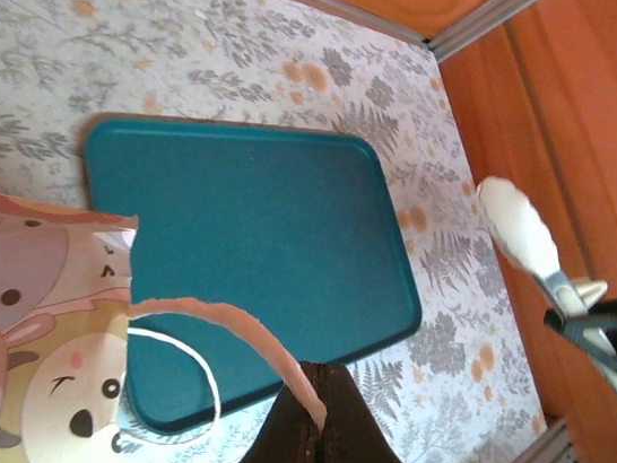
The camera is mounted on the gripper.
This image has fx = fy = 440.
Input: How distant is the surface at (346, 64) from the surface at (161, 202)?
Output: ~38.2 centimetres
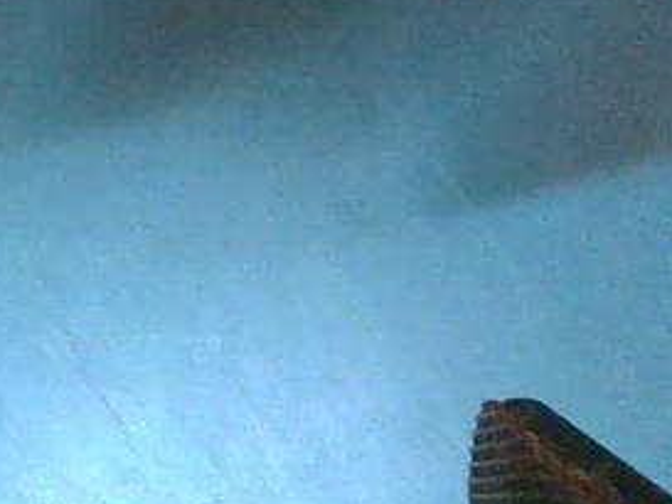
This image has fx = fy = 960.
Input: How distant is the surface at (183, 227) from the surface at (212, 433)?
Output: ~3.2 centimetres
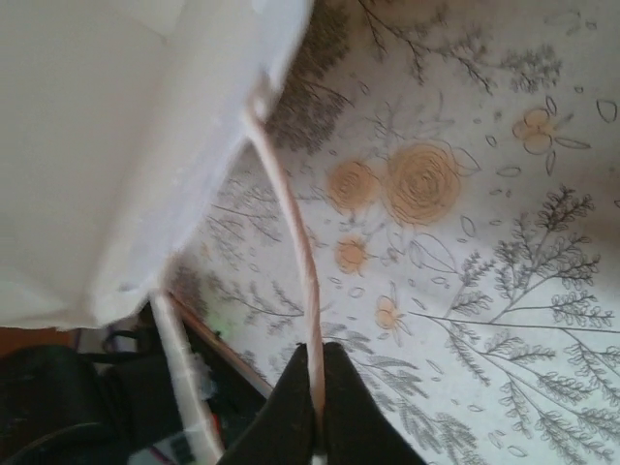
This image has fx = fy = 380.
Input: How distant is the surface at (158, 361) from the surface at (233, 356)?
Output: ~5.4 centimetres
